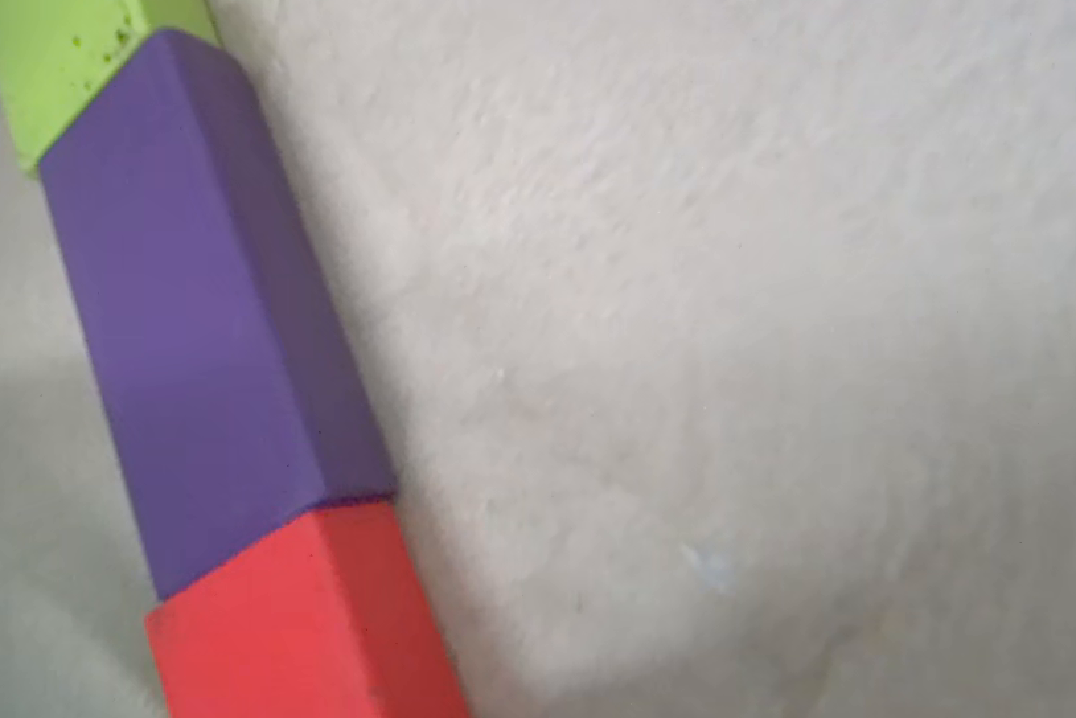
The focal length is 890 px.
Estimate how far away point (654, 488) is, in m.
0.090
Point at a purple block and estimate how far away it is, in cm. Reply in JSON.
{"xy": [233, 393], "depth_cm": 10.1}
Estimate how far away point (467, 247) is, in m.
0.103
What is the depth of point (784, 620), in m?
0.082
